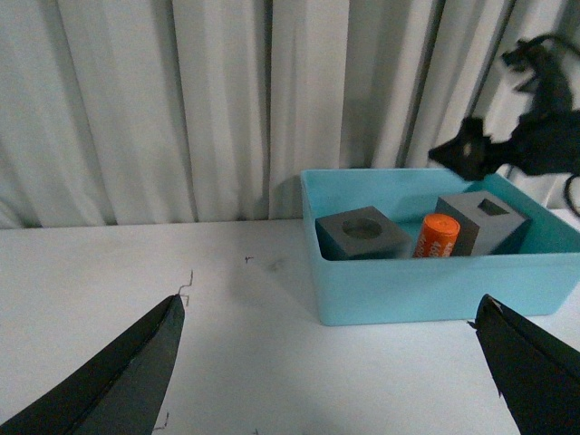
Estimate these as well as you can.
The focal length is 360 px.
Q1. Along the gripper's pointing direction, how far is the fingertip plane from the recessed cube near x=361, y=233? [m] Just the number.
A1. 0.326

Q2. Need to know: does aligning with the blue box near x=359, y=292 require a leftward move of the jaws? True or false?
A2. False

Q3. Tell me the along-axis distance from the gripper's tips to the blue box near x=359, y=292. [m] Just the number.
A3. 0.228

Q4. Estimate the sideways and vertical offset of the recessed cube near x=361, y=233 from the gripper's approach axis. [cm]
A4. right by 8.5, down by 17.9

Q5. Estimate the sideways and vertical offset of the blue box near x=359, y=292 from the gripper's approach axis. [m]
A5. right by 0.068, down by 0.195

